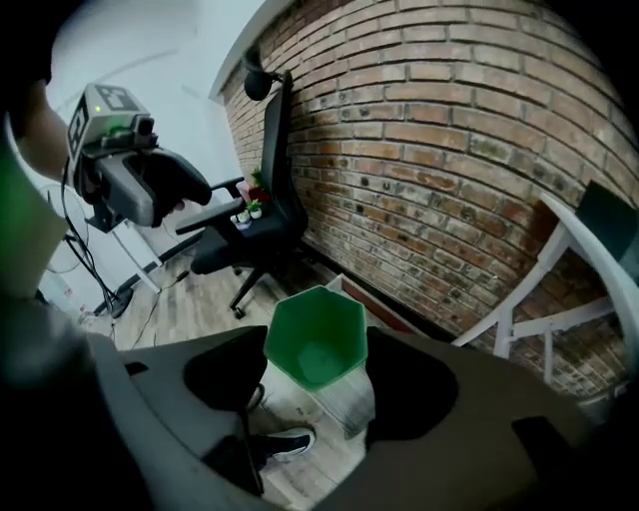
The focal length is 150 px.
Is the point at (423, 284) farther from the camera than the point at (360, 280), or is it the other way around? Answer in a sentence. I think the point at (360, 280).
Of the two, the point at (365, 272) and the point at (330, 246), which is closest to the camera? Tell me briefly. Should be the point at (365, 272).
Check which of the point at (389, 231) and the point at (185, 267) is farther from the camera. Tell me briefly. the point at (185, 267)
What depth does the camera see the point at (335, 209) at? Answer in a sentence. I'd say 71.5 cm.
